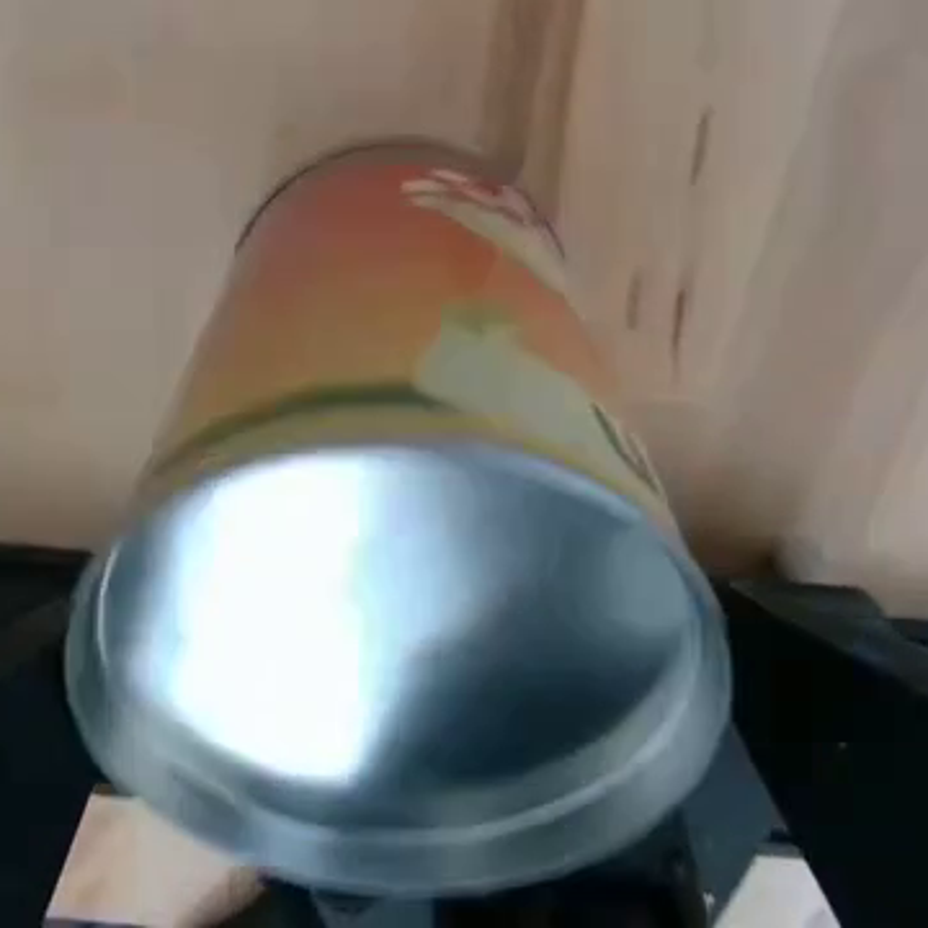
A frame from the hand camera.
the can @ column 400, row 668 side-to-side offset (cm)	left by 0.5
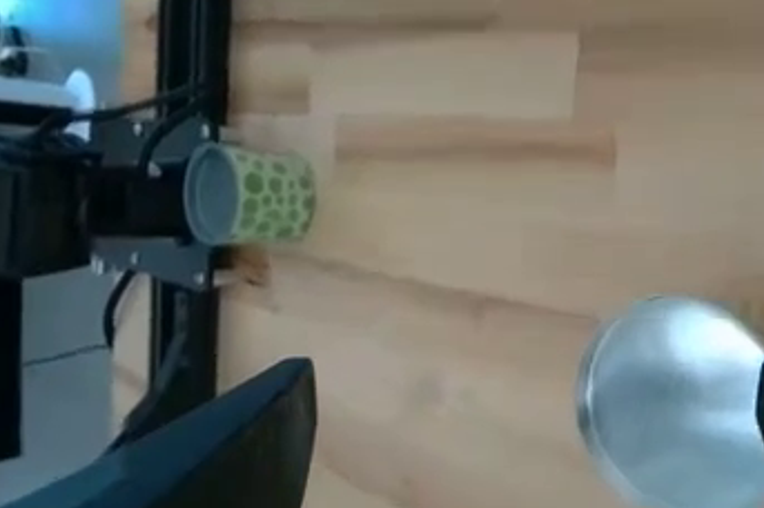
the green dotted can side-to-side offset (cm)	left by 14.9
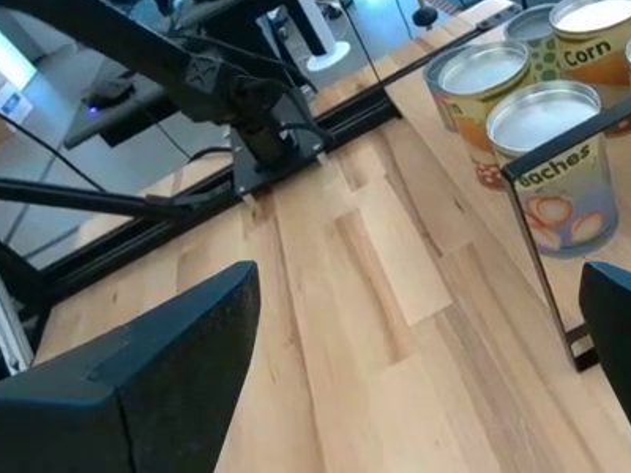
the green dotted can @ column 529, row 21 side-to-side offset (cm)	right by 13.2
